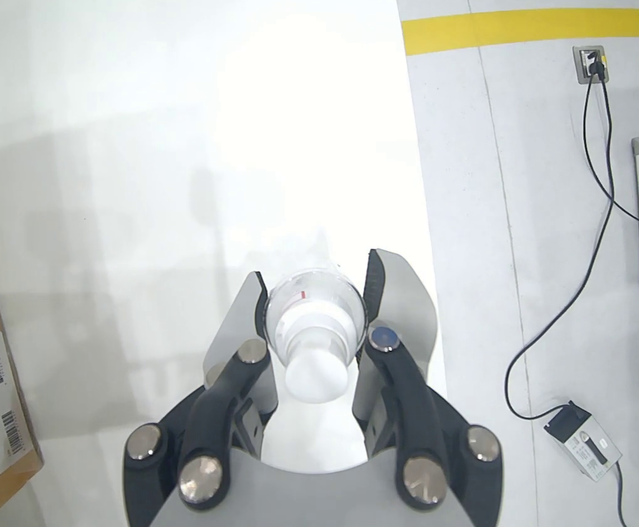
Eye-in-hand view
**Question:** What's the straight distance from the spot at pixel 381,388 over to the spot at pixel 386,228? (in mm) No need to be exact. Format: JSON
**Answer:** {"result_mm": 156}

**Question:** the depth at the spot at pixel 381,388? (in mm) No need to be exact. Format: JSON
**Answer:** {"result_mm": 81}

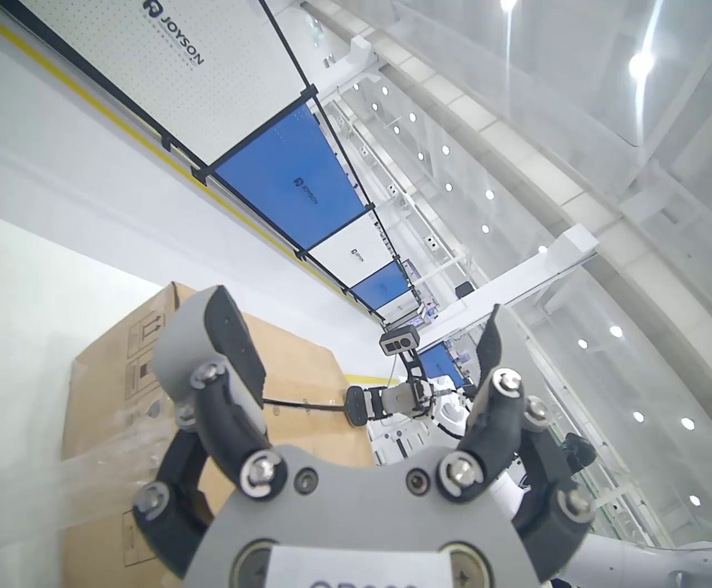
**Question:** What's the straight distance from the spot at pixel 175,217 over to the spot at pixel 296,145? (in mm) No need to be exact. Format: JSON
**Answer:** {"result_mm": 1182}

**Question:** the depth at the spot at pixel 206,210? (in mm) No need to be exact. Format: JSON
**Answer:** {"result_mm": 1981}

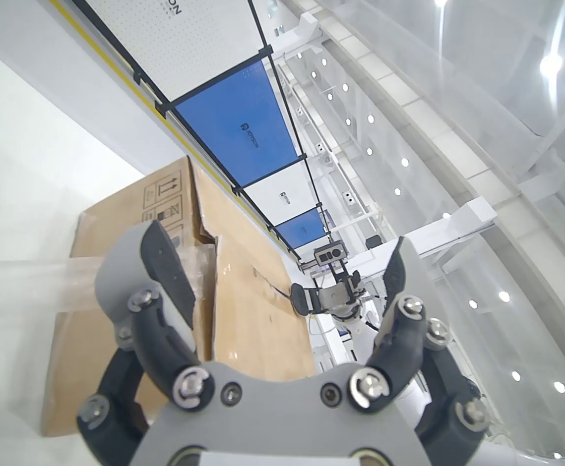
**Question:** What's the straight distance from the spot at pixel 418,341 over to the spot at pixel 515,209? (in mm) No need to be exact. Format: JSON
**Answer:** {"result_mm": 6236}

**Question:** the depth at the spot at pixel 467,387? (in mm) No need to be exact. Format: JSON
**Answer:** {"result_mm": 68}

